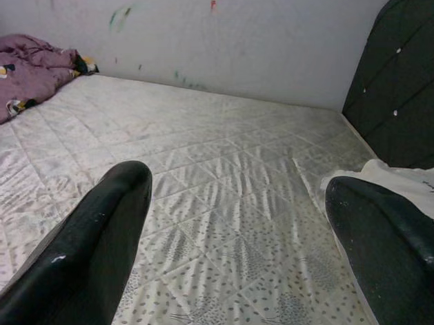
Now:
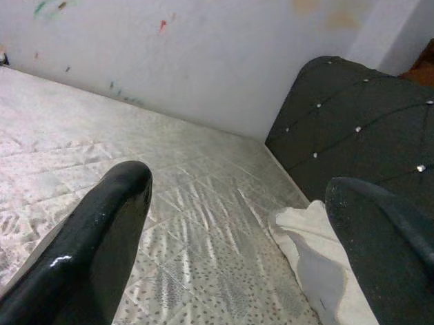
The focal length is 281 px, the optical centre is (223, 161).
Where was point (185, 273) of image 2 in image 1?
[201, 232]
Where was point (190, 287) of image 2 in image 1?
[202, 245]
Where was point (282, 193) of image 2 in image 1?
[351, 162]
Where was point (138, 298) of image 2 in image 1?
[145, 248]
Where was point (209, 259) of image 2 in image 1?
[232, 222]
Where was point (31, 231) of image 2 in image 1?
[76, 191]
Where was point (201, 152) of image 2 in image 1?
[257, 125]
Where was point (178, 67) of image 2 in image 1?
[234, 45]
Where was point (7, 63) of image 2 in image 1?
[97, 71]
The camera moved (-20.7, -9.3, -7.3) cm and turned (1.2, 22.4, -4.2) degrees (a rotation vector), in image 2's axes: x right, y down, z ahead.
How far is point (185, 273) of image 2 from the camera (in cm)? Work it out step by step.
Same point in image 1: (201, 232)
Lens distortion: small
Corrected for the turn = (201, 232) rotated by (-1.2, -22.4, 4.2) degrees = (74, 241)
Shift in x = 74 - 185 = -111 px
Pixels from centre = 74 - 223 = -149 px
Depth = (focal length × move right - pixels from centre × move ahead) / shift = (281 × (-20.7) - (-149) × (-7.3)) / (-111) = (-5816.7 - 1087.7) / (-111) = -6904.4 / (-111) = 62.2 cm
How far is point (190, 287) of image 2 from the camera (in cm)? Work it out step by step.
Same point in image 1: (202, 245)
Lens distortion: small
Corrected for the turn = (202, 245) rotated by (-1.2, -22.4, 4.2) degrees = (74, 256)
Shift in x = 74 - 190 = -116 px
Pixels from centre = 74 - 223 = -149 px
Depth = (focal length × move right - pixels from centre × move ahead) / shift = (281 × (-20.7) - (-149) × (-7.3)) / (-116) = (-5816.7 - 1087.7) / (-116) = -6904.4 / (-116) = 59.5 cm
